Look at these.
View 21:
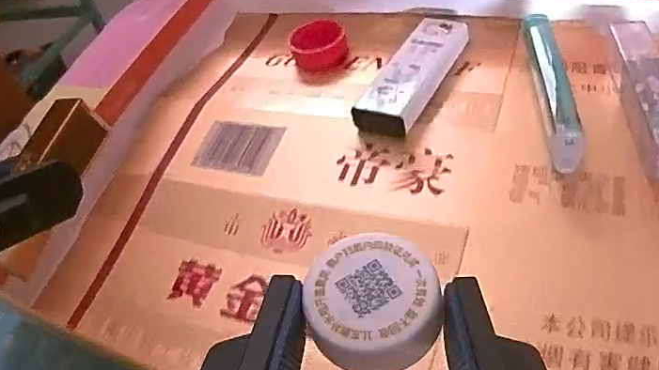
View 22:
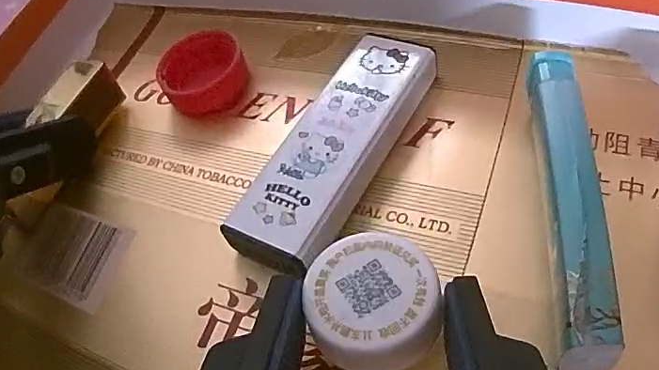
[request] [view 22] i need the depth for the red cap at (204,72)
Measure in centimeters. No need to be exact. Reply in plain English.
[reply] I'd estimate 19 centimetres.
